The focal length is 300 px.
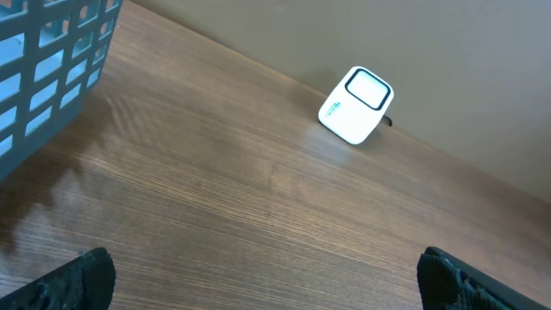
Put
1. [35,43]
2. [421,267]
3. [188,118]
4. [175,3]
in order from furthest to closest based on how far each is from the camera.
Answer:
[175,3] → [188,118] → [35,43] → [421,267]

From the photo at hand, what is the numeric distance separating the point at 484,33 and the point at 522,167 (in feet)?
1.26

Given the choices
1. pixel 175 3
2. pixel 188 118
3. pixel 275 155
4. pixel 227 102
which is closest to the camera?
pixel 188 118

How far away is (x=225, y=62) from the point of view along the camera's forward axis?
0.52 m

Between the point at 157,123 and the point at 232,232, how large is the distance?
14.9 cm

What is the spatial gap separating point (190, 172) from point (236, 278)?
11.4 centimetres

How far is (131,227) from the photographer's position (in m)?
0.23

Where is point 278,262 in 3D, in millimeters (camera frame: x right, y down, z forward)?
(2, 97, 272)

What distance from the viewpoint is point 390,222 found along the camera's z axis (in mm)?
400

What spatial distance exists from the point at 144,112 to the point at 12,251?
0.602 feet

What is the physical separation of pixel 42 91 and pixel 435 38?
59.5 cm

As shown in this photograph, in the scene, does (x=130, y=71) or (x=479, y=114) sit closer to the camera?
(x=130, y=71)

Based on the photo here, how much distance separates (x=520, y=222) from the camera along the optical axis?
62.3 cm

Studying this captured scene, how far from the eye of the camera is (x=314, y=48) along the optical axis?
572mm

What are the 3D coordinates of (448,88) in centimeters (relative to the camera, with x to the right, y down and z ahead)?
(34.9, -13.3, 61.4)

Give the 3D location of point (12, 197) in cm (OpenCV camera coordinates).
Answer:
(-18.3, 3.0, 20.4)

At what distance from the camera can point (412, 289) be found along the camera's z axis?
0.33 meters

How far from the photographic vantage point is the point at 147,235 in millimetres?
232

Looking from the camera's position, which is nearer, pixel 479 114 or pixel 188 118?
pixel 188 118

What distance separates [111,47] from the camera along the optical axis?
39.1cm

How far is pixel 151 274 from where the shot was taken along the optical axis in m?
0.21

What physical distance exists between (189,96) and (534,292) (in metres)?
0.57

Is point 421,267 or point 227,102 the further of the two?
point 227,102
